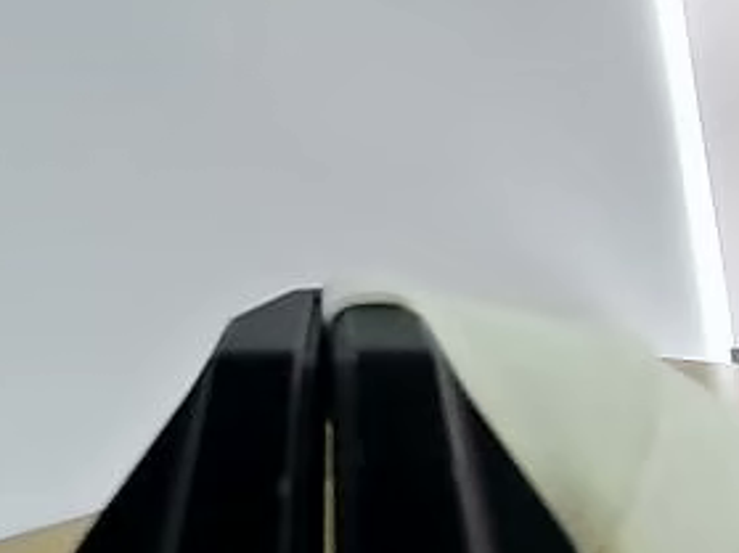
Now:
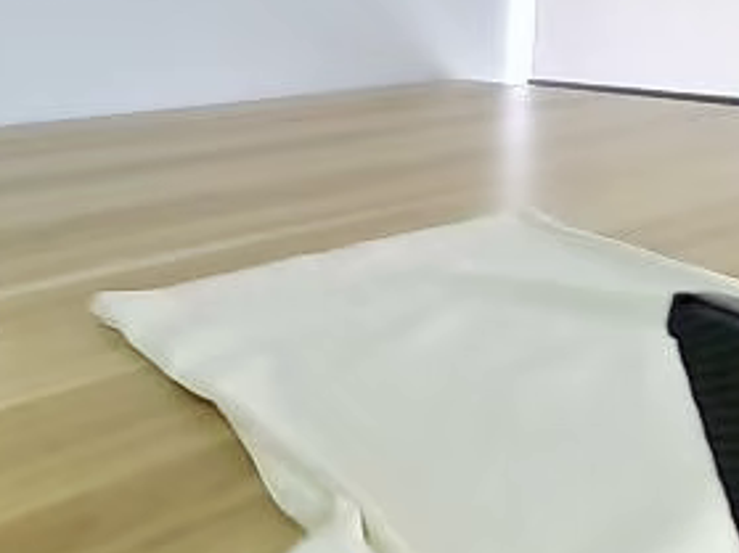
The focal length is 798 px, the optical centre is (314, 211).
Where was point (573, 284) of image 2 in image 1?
out of view
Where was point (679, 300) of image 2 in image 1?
on the gripper
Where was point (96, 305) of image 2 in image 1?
out of view
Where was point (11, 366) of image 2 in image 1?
out of view
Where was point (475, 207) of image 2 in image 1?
out of view
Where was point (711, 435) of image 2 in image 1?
on the gripper
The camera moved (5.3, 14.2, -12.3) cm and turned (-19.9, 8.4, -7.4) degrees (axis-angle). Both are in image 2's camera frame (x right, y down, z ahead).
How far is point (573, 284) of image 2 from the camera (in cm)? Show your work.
In image 1: out of view, so can't triangulate
Depth by eye ≈ 38.4 cm
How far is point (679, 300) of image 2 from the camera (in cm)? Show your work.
In image 1: it moves with the camera, so can't triangulate
Depth by eye ≈ 9.2 cm
